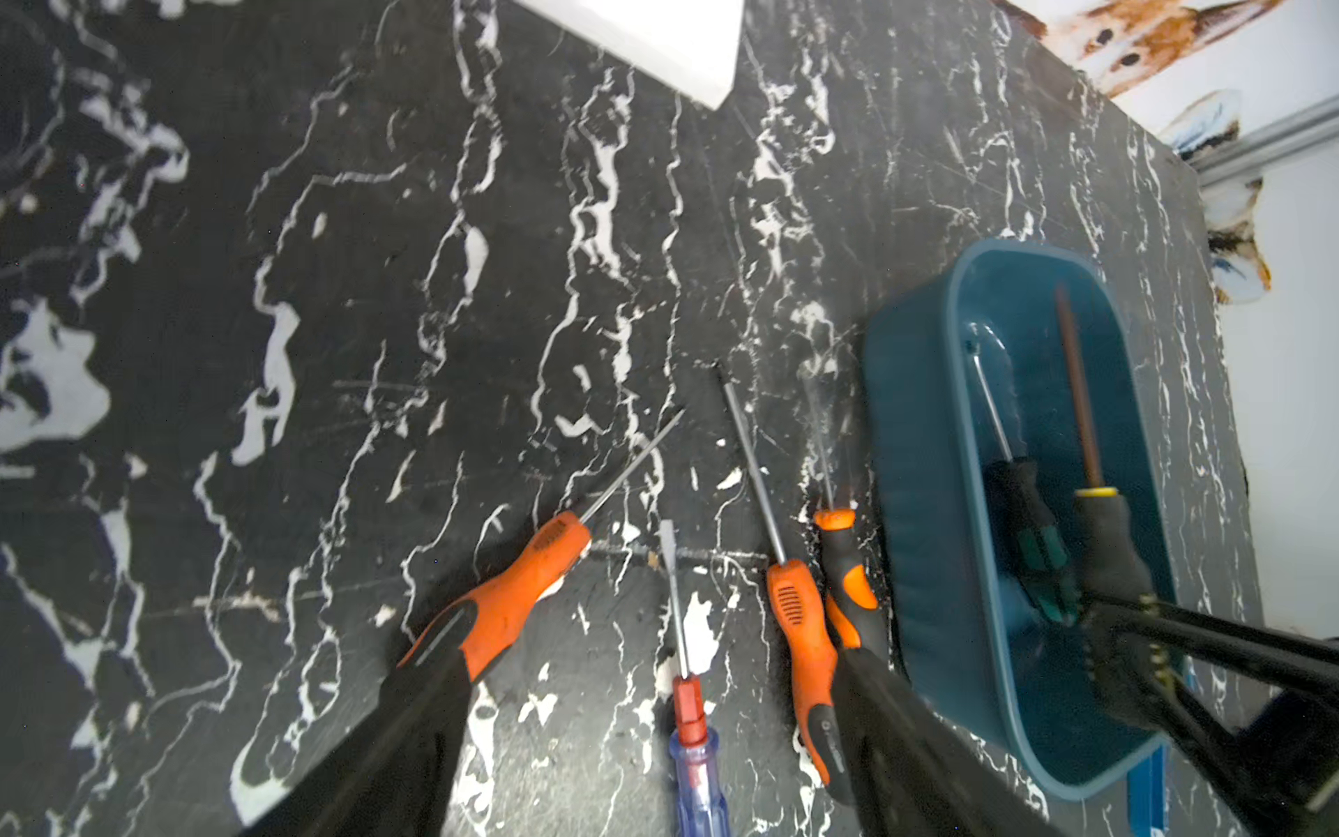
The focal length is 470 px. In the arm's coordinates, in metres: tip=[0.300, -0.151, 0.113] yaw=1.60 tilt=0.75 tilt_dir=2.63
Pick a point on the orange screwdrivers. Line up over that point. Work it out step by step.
Orange screwdrivers: at (506, 602)
Spot straight below the gripper: (551, 590)
Offset right in the image ≈ -0.017 m
Offset up in the image ≈ -0.002 m
Image right, in the arm's axes = (cos(yaw), sin(yaw)) = (cos(1.60), sin(1.60)) = (-0.029, 1.000)
Image up, in the arm's axes = (-sin(yaw), cos(yaw)) = (-1.000, -0.029)
Move = offset right · image right + offset up · image up = -0.017 · (-0.029, 1.000) + (-0.002) · (-1.000, -0.029) = (0.002, -0.017) m
Target = tip + move = (0.300, -0.151) + (0.002, -0.017) = (0.302, -0.168) m
Length of the move = √(0.002² + (-0.017)²) = 0.017 m
Lined up before the move (within 0.02 m)? 0.017 < 0.02, so yes
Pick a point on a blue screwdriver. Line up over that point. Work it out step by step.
Blue screwdriver: at (699, 768)
Spot straight below the gripper: (551, 590)
Offset right in the image ≈ 0.061 m
Offset up in the image ≈ -0.069 m
Image right, in the arm's axes = (cos(yaw), sin(yaw)) = (cos(1.60), sin(1.60)) = (-0.029, 1.000)
Image up, in the arm's axes = (-sin(yaw), cos(yaw)) = (-1.000, -0.029)
Move = offset right · image right + offset up · image up = 0.061 · (-0.029, 1.000) + (-0.069) · (-1.000, -0.029) = (0.067, 0.063) m
Target = tip + move = (0.300, -0.151) + (0.067, 0.063) = (0.367, -0.088) m
Length of the move = √(0.067² + 0.063²) = 0.092 m
Lined up before the move (within 0.02 m)? 0.092 ≥ 0.02, so no
